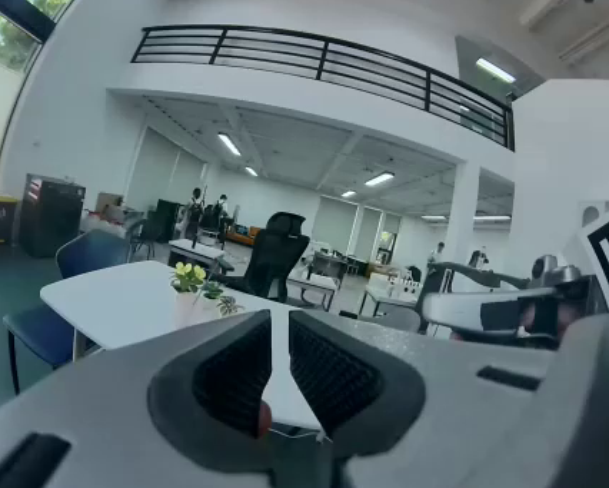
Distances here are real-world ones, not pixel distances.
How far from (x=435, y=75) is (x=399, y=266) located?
4.212m

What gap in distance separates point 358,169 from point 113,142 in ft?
15.050

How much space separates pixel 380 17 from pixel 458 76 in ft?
4.757

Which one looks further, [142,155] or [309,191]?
[309,191]

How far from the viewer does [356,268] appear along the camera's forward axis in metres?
5.251

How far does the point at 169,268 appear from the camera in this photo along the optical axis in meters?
0.901

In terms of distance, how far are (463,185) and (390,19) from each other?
2.660m

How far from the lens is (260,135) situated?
370.7 cm

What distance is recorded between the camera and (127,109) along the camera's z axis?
96.08 inches

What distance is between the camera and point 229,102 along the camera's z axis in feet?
7.178

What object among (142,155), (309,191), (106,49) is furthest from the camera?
(309,191)

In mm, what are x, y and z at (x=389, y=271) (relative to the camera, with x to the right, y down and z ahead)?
(2084, 693, 5274)

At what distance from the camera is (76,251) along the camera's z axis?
720 mm

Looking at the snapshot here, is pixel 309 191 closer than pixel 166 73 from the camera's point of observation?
No

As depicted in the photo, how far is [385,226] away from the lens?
5.134 metres

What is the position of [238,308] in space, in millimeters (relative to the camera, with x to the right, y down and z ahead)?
(-234, 238, 755)

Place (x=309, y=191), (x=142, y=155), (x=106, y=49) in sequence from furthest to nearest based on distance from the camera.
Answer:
(x=309, y=191)
(x=142, y=155)
(x=106, y=49)

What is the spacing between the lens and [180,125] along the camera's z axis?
3.819 meters

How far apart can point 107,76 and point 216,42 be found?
175.7 centimetres

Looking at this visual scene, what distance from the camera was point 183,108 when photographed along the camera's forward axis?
9.619 ft

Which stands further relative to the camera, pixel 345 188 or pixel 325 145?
pixel 345 188

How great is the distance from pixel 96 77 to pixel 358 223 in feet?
18.723

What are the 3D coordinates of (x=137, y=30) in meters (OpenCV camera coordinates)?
(-2.582, -3.332, 1.771)
